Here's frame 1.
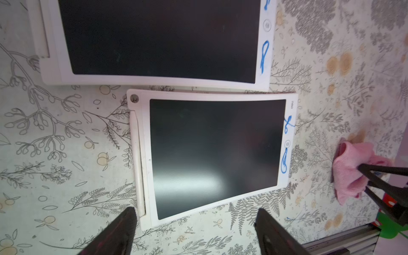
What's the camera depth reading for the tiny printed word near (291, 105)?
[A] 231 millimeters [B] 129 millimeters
A
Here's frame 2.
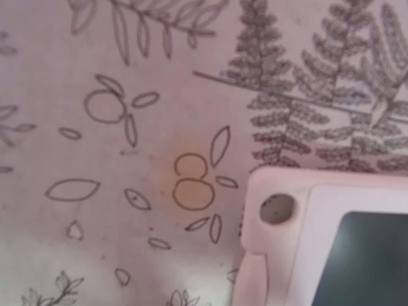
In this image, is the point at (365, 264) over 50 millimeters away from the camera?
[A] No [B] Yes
B
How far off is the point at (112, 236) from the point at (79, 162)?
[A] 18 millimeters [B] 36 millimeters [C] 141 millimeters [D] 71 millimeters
A
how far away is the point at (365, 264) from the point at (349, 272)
4 millimeters
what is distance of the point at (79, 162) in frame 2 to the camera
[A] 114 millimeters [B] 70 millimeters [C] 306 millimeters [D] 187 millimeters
B
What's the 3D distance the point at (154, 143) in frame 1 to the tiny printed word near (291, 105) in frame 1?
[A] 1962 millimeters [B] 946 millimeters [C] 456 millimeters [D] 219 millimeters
D
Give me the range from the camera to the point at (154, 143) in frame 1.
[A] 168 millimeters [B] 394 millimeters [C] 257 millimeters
A
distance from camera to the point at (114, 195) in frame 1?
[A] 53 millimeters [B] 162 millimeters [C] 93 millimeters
B
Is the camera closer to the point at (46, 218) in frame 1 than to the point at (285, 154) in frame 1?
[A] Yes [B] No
A
